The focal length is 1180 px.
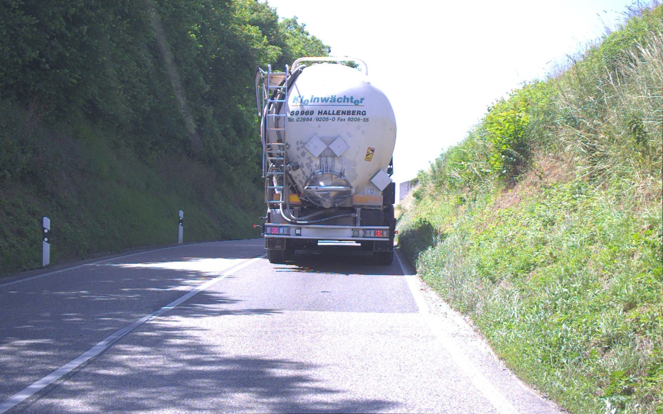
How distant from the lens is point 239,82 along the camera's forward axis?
51135 mm

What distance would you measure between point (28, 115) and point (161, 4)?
257 inches

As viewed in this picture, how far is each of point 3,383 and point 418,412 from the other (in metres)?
3.12

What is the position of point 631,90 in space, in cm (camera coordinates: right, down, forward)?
(356, -131, 1394)

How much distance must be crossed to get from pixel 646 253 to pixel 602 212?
205cm

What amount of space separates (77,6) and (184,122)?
18312mm

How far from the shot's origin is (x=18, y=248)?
22098 mm

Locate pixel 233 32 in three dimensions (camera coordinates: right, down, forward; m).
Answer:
(-4.12, -7.26, 50.72)

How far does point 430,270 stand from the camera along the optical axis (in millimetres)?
18766

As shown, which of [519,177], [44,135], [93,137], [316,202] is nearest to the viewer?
[519,177]

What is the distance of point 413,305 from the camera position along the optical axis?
1524 centimetres

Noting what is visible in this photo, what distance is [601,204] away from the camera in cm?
1260

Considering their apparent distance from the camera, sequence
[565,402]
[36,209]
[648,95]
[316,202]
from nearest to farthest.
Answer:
[565,402], [648,95], [316,202], [36,209]

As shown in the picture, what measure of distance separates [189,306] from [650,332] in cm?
706

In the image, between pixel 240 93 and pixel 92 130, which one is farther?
pixel 240 93

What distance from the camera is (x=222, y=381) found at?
907 centimetres

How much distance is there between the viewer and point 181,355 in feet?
33.8

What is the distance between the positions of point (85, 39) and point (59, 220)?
10658 millimetres

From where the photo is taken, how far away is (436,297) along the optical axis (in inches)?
641

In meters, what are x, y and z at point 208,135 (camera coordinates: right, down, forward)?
(-5.46, -3.04, 53.54)

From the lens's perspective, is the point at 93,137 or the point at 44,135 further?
the point at 93,137

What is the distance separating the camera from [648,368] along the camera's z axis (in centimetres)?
817

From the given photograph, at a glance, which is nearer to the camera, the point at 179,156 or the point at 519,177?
the point at 519,177
